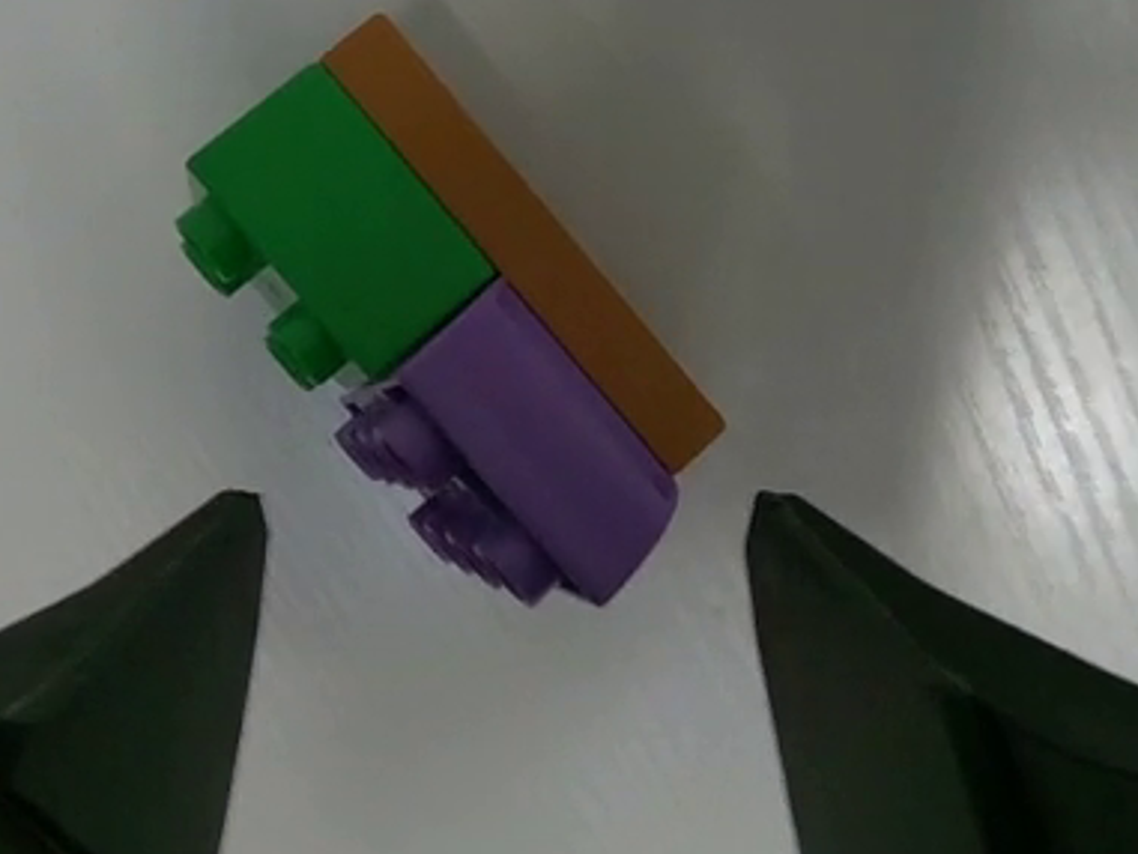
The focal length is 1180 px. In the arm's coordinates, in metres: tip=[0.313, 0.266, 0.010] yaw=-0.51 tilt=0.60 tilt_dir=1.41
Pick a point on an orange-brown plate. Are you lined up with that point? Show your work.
Orange-brown plate: at (554, 285)
Where the gripper would land if lowered straight down: (545, 449)
Offset right in the picture ~ 0.007 m
Offset up in the picture ~ 0.033 m
Picture right, in the arm's axes = (cos(yaw), sin(yaw)) = (cos(-0.51), sin(-0.51)) = (0.873, -0.488)
Picture up, in the arm's axes = (-sin(yaw), cos(yaw)) = (0.488, 0.873)
Move = offset right * picture right + offset up * picture up = 0.007 * (0.873, -0.488) + 0.033 * (0.488, 0.873) = (0.022, 0.025) m
Goal = tip + move = (0.313, 0.266) + (0.022, 0.025) = (0.335, 0.291) m
Length of the move = sqrt(0.022**2 + 0.025**2) = 0.033 m
Lined up (within 0.02 m)? 0.033 >= 0.02, so no
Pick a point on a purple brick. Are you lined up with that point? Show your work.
Purple brick: at (512, 443)
Where the gripper would land if lowered straight down: (545, 449)
Offset right in the picture ~ 0.007 m, after correcting for the viewing angle (in raw pixels, the point is left of the landing spot)
Offset up in the picture ~ 0.021 m
Picture right, in the arm's axes = (cos(yaw), sin(yaw)) = (cos(-0.51), sin(-0.51)) = (0.873, -0.488)
Picture up, in the arm's axes = (-sin(yaw), cos(yaw)) = (0.488, 0.873)
Move = offset right * picture right + offset up * picture up = 0.007 * (0.873, -0.488) + 0.021 * (0.488, 0.873) = (0.016, 0.015) m
Goal = tip + move = (0.313, 0.266) + (0.016, 0.015) = (0.329, 0.281) m
Length of the move = sqrt(0.016**2 + 0.015**2) = 0.022 m
Lined up (within 0.02 m)? 0.022 >= 0.02, so no
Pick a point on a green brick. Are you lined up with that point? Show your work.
Green brick: at (336, 210)
Where the gripper would land if lowered straight down: (545, 449)
Offset right in the picture ~ -0.016 m
Offset up in the picture ~ 0.041 m
Picture right, in the arm's axes = (cos(yaw), sin(yaw)) = (cos(-0.51), sin(-0.51)) = (0.873, -0.488)
Picture up, in the arm's axes = (-sin(yaw), cos(yaw)) = (0.488, 0.873)
Move = offset right * picture right + offset up * picture up = -0.016 * (0.873, -0.488) + 0.041 * (0.488, 0.873) = (0.006, 0.044) m
Goal = tip + move = (0.313, 0.266) + (0.006, 0.044) = (0.319, 0.310) m
Length of the move = sqrt(0.006**2 + 0.044**2) = 0.044 m
Lined up (within 0.02 m)? 0.044 >= 0.02, so no
